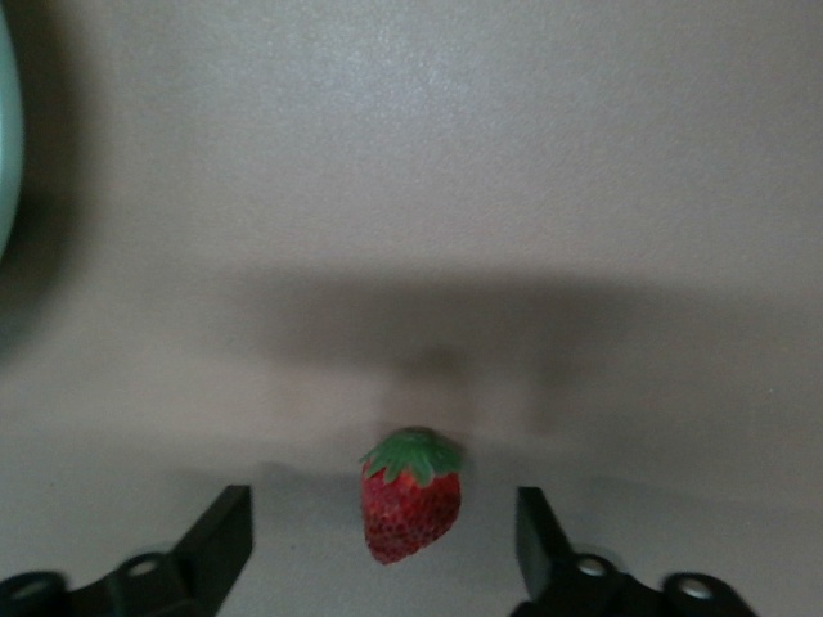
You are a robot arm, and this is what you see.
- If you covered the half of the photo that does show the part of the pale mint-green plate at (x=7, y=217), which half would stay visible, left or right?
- Right
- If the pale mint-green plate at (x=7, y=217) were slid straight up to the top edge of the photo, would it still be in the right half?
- No
